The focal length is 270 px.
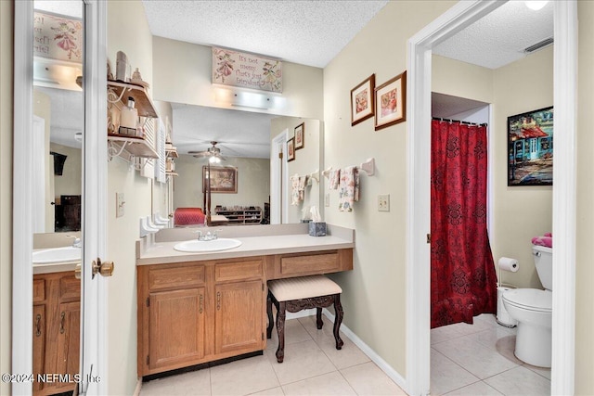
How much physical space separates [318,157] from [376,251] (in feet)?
3.77

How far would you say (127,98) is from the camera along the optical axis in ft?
4.30

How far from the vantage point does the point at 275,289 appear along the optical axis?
203cm

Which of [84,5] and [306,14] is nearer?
[84,5]

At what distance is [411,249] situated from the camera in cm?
159

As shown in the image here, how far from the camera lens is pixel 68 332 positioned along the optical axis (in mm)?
812

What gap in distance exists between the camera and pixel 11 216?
53 centimetres

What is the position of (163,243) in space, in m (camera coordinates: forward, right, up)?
(2.14, -1.06, -0.36)

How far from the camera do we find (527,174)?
7.68ft

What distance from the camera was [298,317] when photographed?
8.66 ft

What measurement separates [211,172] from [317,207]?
3.46 feet

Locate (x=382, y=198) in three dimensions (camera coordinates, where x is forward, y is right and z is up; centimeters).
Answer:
(185, 59, 0)

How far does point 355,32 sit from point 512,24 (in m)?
1.08

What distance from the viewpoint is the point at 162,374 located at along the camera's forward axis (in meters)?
1.79

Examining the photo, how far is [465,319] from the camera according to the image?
2.46 m

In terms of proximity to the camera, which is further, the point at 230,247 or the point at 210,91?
the point at 210,91

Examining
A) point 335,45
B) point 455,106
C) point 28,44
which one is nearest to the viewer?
point 28,44

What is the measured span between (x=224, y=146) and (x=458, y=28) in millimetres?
1855

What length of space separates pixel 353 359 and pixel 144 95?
212 cm

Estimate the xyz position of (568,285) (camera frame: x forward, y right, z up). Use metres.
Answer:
(0.96, 0.97, -0.31)

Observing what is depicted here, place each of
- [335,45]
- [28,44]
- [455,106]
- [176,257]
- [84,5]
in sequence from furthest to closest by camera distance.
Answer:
[455,106] > [335,45] > [176,257] > [84,5] > [28,44]

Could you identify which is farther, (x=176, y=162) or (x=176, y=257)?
(x=176, y=162)

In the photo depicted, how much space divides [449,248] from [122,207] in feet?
8.40
